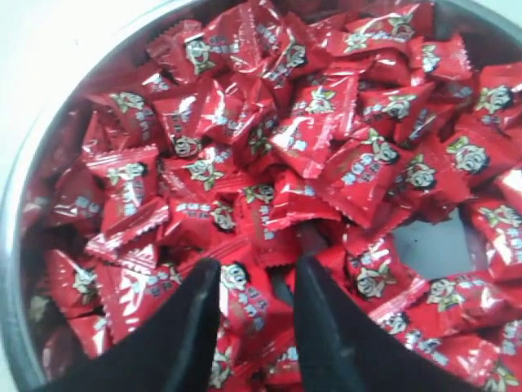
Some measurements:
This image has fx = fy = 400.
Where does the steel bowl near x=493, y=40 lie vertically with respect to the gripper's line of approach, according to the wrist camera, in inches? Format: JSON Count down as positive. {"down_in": -2.6}
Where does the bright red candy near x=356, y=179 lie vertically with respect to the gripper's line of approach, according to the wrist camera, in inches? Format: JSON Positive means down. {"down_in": -0.7}
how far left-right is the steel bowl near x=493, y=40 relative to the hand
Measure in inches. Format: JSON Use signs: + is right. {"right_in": 4.0}
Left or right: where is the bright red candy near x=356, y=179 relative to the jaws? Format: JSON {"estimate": "right"}
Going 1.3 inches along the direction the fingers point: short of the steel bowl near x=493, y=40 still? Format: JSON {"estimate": true}
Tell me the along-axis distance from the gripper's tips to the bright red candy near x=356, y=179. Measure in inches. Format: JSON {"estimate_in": 1.8}
